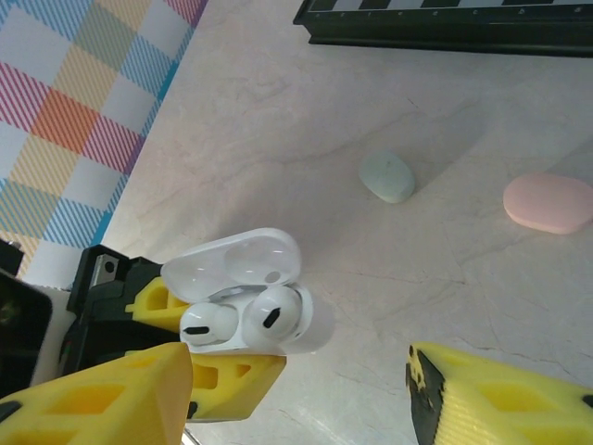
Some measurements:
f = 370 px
Q1. From the camera, how far is the spot at [298, 317]? I need it in cm.
A1. 12.2 centimetres.

Q2. Estimate the true distance between the spot at [41, 242] and the spot at [110, 336]. I need it in cm.
A2. 64.7 centimetres.

Q3. Answer this for the image: the spot at [41, 242] closer to the camera than the spot at [352, 288]? Reply YES or NO.
A3. NO.

Q4. Based on this photo, what's the distance between the spot at [208, 19] and the spot at [298, 317]? I need it in cm.
A4. 75.1 centimetres.

Q5. Estimate the distance between the camera and the spot at [397, 270]. I need it in cm.
A5. 34.7 centimetres.

Q6. So is the spot at [208, 19] further from the camera than 30 centimetres, would you say? Reply YES or NO.
A6. YES.

Q7. As seen in the photo, which lies farther from the camera: the spot at [110, 336] or the spot at [195, 82]?
A7. The spot at [195, 82].

Q8. Please give distance of the spot at [195, 82] from the spot at [397, 270]. I need it in cm.
A8. 51.9 centimetres.

